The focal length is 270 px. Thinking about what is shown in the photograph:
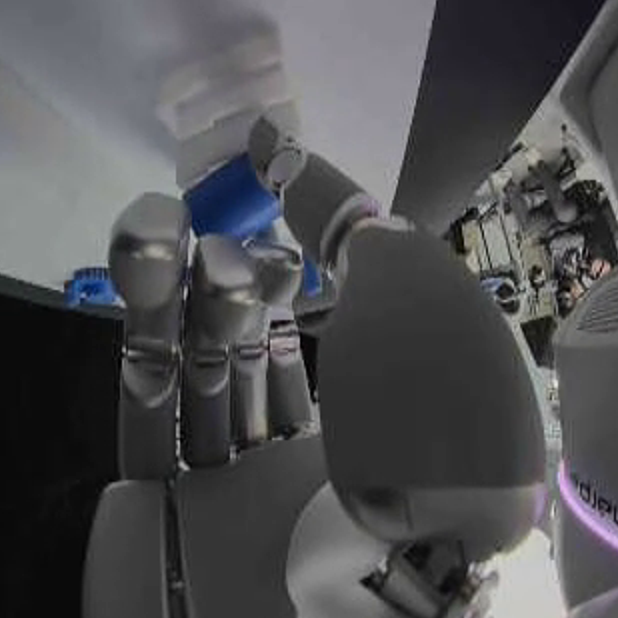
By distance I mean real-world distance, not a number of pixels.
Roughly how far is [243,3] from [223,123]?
0.050 metres

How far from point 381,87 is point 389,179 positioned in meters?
0.079

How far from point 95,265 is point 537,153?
7.477 ft

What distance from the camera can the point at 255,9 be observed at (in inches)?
2.68

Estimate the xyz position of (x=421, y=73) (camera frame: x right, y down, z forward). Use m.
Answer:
(0.056, -0.092, 0.104)

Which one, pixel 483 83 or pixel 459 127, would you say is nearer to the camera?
pixel 483 83

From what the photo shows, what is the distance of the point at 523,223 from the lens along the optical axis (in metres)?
1.636

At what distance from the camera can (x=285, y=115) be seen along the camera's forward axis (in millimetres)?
109

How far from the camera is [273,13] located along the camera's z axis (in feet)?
0.233

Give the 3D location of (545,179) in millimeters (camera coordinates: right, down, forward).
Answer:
(1686, -702, 1362)

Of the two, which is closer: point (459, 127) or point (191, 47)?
point (191, 47)

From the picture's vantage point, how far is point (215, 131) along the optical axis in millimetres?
114

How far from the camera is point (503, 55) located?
91mm

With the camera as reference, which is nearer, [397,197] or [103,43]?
[103,43]

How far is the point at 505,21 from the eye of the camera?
0.242 ft

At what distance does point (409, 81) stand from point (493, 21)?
4.9 centimetres

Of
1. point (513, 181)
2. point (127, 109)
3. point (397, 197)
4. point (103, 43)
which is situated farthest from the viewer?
point (513, 181)

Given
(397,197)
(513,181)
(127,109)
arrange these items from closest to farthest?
1. (127,109)
2. (397,197)
3. (513,181)

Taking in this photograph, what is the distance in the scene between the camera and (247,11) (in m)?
0.068

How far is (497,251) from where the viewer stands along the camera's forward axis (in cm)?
252.3

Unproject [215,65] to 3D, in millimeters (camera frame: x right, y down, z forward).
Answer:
(-37, -75, 83)

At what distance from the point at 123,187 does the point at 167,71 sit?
77 mm

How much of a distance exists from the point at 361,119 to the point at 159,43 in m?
0.102
